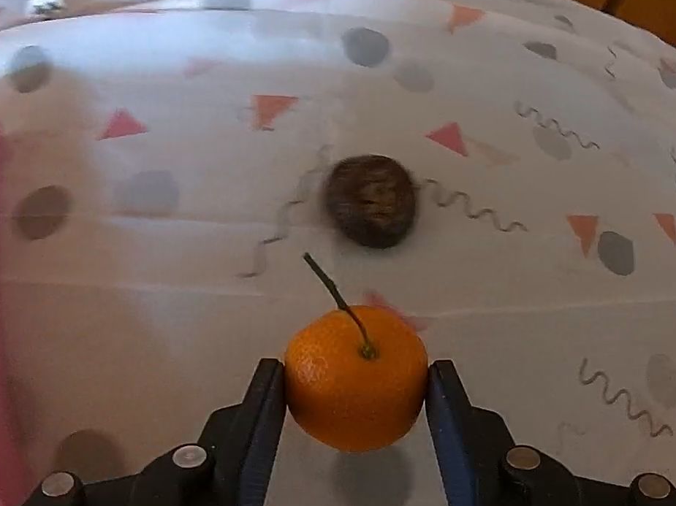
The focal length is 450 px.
versus the orange mandarin, the dark brown wrinkled round fruit located at (x=374, y=212) in camera depth: farther
In the image, the dark brown wrinkled round fruit located at (x=374, y=212) is, relative to the patterned cloth located at (x=541, y=256), on the left.
camera-frame move from the patterned cloth located at (x=541, y=256) to the orange mandarin located at (x=356, y=388): 9.6 cm to the left, 3.0 cm down and 11.5 cm back
The vertical direction in the picture that takes the orange mandarin to the dark brown wrinkled round fruit located at (x=374, y=212) is up.
